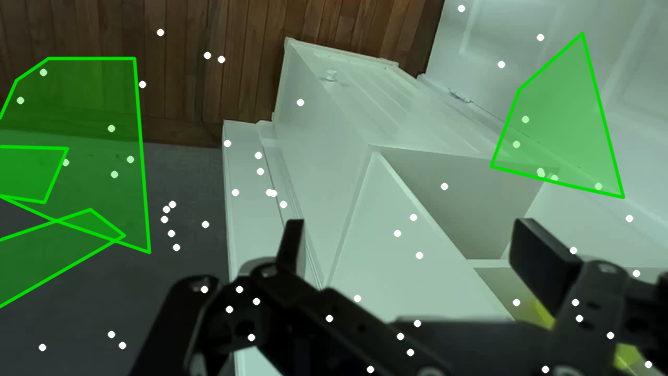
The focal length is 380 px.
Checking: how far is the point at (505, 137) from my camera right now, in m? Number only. 1.04
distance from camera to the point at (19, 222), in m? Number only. 1.40
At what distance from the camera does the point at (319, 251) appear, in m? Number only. 0.76
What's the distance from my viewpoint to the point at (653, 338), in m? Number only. 0.11
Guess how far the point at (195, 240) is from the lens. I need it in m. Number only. 1.60
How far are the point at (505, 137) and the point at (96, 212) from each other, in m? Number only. 1.44
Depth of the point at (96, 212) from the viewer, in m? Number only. 1.44
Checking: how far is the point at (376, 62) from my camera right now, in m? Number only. 1.33
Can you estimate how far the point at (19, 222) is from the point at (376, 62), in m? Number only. 1.41
